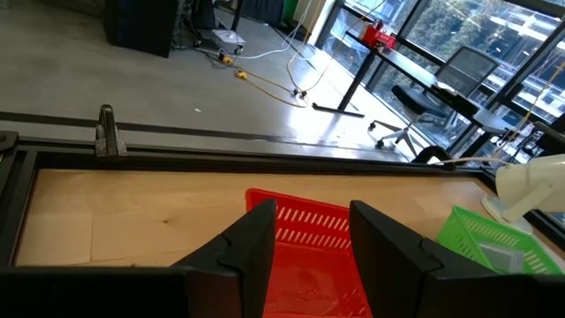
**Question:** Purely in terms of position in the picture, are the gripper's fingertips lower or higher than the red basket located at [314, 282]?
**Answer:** Higher.

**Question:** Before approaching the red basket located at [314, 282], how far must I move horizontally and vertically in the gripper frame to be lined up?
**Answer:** 1.8 centimetres right, 14.9 centimetres down.

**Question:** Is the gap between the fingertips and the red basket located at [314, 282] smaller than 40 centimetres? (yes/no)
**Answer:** Yes.

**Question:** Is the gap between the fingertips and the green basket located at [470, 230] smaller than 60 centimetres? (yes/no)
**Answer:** Yes.

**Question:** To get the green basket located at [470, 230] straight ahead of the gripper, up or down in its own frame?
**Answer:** Down.

